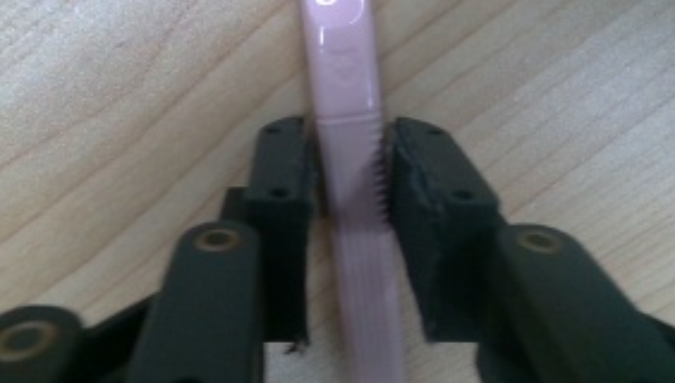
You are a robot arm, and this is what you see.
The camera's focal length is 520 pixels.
Operator: Give me the range from the camera to the pink toothbrush at 353,123.
Robot: 9.0 centimeters
Operator: Which object, point 544,207 or point 314,104, has more distance to the camera?
Robot: Point 544,207
Operator: Distance from camera to point 453,300: does it exceed 18 centimeters? Yes or no?
Robot: No
Operator: Estimate the camera's range to point 436,1.
Robot: 9.9 centimeters
Operator: Estimate depth: point 254,120.
Robot: 10.3 centimeters
Operator: please estimate depth for point 15,135
Robot: 9.9 centimeters
Operator: Find the distance between point 424,70 and the camera.
Robot: 10.4 centimeters
